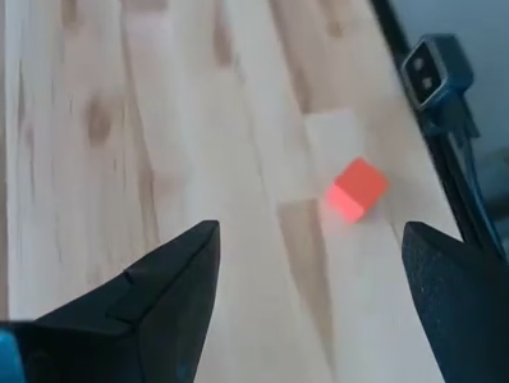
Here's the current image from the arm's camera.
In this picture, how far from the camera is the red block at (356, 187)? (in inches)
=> approx. 11.2 in
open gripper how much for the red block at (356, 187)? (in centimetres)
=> approx. 3.3 cm
